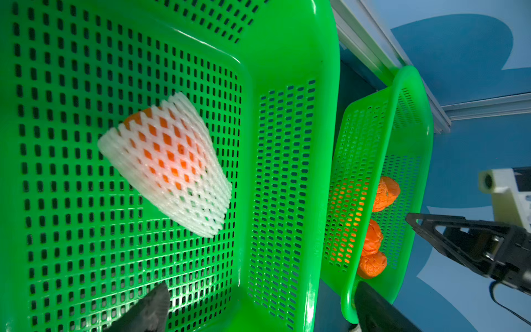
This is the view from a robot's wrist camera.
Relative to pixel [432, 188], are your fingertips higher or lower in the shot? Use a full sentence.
The fingertips are lower in the shot.
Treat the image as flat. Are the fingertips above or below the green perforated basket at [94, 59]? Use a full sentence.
In the image, the fingertips are below the green perforated basket at [94, 59].
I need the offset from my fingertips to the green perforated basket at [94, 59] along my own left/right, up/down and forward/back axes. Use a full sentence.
For the tool tip to get to the green perforated basket at [94, 59], move it 12.4 cm to the left, 9.9 cm up and 9.8 cm forward.
